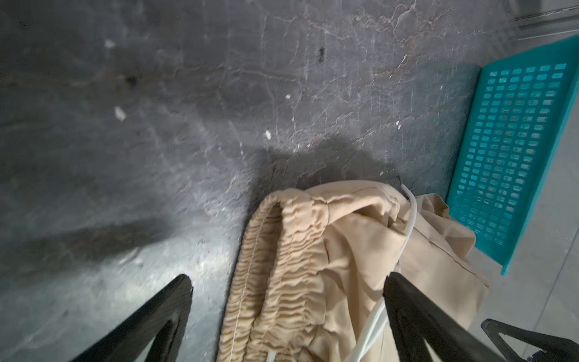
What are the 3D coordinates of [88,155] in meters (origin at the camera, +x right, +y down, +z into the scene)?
(-0.081, -0.006, 0.081)

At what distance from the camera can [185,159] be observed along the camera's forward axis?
103 millimetres

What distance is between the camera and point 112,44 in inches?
3.08

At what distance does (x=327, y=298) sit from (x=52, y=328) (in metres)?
0.141

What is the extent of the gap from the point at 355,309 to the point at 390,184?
14.9 cm

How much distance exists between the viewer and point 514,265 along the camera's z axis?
526mm

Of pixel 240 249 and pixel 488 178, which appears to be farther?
pixel 488 178

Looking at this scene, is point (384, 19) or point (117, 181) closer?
point (117, 181)

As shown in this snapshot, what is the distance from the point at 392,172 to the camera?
0.242m

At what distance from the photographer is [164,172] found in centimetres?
9.9

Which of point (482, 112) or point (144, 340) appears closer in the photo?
point (144, 340)

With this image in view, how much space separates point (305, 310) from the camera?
0.138m

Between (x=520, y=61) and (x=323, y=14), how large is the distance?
365 mm

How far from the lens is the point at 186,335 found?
0.129 m

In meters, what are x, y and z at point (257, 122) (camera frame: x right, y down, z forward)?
(-0.019, -0.028, 0.123)

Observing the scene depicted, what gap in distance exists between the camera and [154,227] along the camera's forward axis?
0.336ft

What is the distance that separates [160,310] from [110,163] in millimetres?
60

